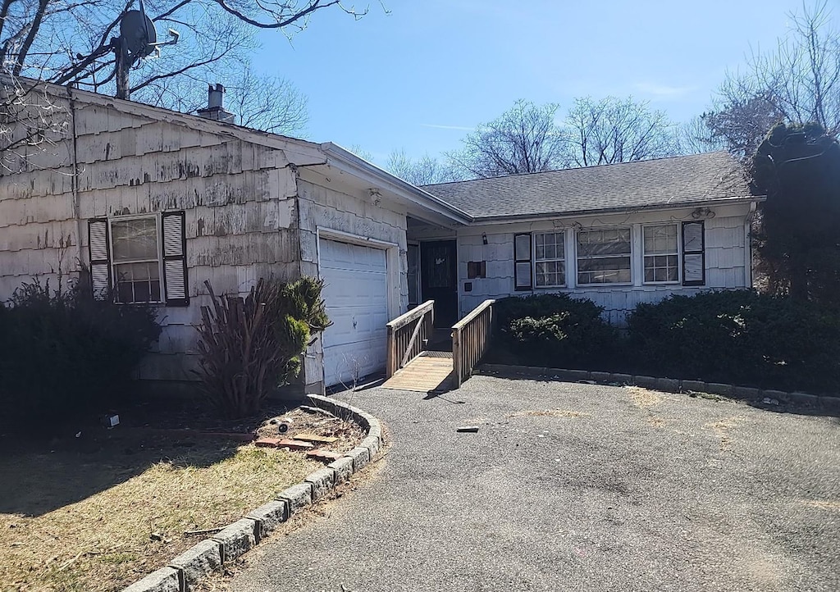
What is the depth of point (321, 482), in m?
4.512
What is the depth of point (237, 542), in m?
3.580
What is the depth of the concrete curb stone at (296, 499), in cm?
422.3
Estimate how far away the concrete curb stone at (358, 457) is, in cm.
515.6
